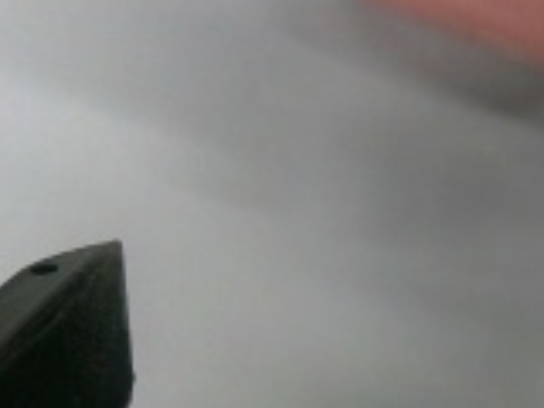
What distance is the point at x=290, y=158 from the camera at?
a) 68 millimetres b) 150 millimetres c) 101 millimetres

b)

How far is the point at x=470, y=164 from me, looking through this camera?
a) 142 millimetres b) 239 millimetres

a)

Depth to the point at x=185, y=25, please.
a) 292 millimetres b) 149 millimetres c) 571 millimetres d) 1116 millimetres

b)

how far is it the point at x=470, y=164 to the point at x=25, y=198
a) 93 millimetres b) 42 millimetres

a)

Tell me the distance from the camera to the point at x=491, y=226.
a) 144 millimetres b) 67 millimetres

a)

Give the 3D distance separating the point at x=188, y=226 and the point at x=185, y=25.
a) 40 millimetres b) 20 millimetres c) 5 millimetres d) 10 millimetres

a)

